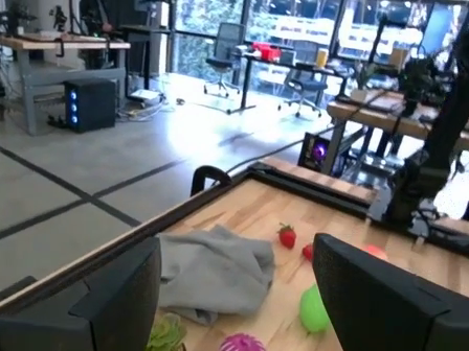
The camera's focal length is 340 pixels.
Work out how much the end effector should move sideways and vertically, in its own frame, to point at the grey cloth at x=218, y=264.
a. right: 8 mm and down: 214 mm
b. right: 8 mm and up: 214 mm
a
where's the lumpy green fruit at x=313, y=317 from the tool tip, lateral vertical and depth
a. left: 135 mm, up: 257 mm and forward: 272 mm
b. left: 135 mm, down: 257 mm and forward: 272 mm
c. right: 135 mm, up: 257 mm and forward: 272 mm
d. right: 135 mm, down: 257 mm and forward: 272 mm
d
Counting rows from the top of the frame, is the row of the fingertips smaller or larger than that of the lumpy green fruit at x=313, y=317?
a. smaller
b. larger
a
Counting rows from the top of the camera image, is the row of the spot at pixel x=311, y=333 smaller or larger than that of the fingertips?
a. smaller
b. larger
b
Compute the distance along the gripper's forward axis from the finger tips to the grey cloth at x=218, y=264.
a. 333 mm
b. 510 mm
a
